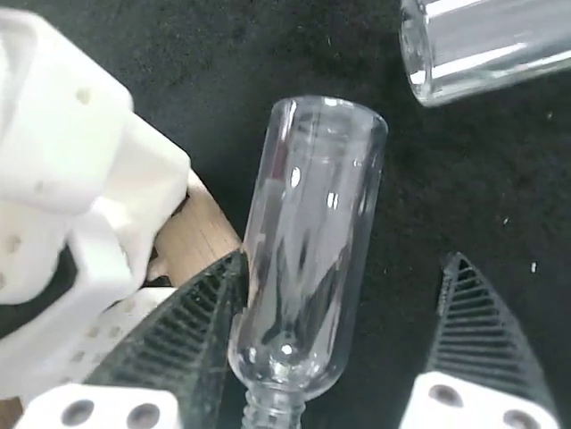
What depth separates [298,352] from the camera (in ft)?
0.380

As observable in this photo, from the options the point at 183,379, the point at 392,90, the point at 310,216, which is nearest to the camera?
the point at 183,379

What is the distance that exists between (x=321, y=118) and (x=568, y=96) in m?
0.102

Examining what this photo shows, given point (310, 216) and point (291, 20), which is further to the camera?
point (291, 20)

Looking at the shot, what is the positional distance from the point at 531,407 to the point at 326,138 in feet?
0.274

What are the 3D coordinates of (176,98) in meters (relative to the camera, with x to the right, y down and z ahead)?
(-0.049, -0.052, 0.192)

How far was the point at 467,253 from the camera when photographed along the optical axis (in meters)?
0.150

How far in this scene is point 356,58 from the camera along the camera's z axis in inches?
6.88

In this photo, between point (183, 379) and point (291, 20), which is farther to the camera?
point (291, 20)

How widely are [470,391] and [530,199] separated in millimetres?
100

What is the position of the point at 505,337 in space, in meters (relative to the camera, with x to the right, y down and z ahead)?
(0.050, 0.029, 0.091)

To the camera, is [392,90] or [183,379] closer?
[183,379]

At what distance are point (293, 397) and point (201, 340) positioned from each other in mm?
36

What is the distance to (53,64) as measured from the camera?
0.258 ft

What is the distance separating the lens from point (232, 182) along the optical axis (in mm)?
176

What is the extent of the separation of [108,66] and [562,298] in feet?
0.725

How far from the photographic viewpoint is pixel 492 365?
84mm

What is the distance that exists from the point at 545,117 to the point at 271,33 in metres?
0.119

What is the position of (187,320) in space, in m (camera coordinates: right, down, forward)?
(-0.023, 0.027, 0.101)

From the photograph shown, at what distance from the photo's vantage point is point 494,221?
15.0 centimetres

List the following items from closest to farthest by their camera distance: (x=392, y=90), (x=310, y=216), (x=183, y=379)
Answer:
1. (x=183, y=379)
2. (x=310, y=216)
3. (x=392, y=90)

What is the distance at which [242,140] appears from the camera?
7.08 inches

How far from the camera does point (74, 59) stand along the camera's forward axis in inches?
3.28
